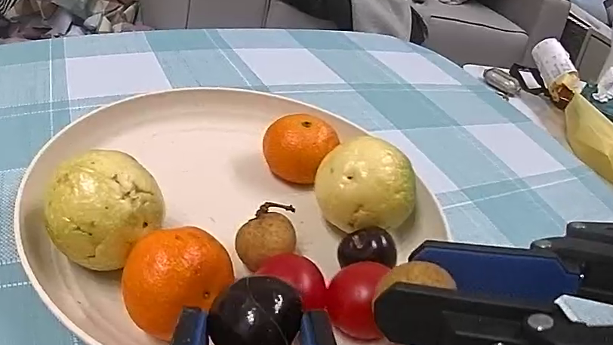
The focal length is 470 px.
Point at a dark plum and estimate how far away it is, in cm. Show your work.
Location: (367, 247)
Edge pixels: (338, 247), (395, 247)
Size in pixels = 395 - 338 = 57 px
Real size ~ 2.5 cm
Distance from the camera = focal length * real size / size in pixels = 470 * 2.5 / 57 = 20.6 cm
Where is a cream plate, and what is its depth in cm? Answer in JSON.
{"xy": [190, 128], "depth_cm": 27.1}
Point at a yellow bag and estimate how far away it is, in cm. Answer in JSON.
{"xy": [605, 136], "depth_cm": 50.7}
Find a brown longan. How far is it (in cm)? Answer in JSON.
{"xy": [417, 273], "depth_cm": 13.8}
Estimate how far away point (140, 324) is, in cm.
15.1
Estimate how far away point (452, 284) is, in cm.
13.8
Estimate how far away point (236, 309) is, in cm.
11.5
